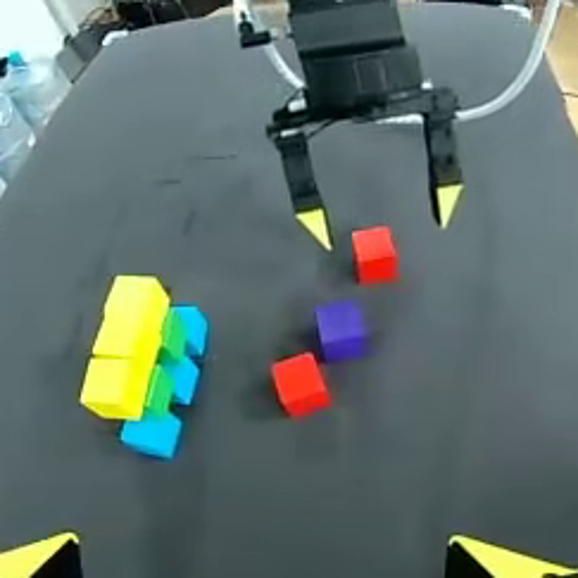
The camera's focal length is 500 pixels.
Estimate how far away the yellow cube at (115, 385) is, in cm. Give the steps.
True span ≈ 3.7 cm
Edges: (107, 418), (122, 360)
Apparent span = sqrt((122 - 107)^2 + (418 - 360)^2) = 60 px
Depth = focal length * true span / apparent span = 500 * 3.7 / 60 = 30.8 cm
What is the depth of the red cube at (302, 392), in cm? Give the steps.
True span ≈ 3.9 cm
Edges: (291, 357), (309, 412)
Apparent span = sqrt((309 - 291)^2 + (412 - 357)^2) = 58 px
Depth = focal length * true span / apparent span = 500 * 3.9 / 58 = 33.6 cm
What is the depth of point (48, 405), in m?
0.410
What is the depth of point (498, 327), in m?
0.350
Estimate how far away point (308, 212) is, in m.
0.355
